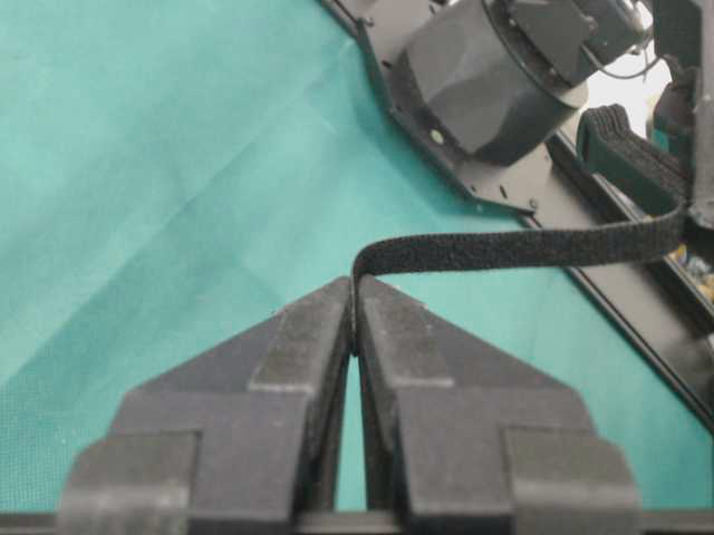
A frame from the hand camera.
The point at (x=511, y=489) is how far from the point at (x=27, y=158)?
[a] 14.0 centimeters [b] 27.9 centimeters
[b] 27.9 centimeters
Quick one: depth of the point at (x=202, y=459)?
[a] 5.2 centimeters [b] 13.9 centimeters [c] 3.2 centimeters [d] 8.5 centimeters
[d] 8.5 centimeters
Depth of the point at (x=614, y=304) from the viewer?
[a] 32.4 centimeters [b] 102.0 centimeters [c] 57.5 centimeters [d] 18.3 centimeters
[c] 57.5 centimeters
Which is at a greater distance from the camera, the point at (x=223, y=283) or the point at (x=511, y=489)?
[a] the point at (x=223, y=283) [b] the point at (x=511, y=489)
[a] the point at (x=223, y=283)
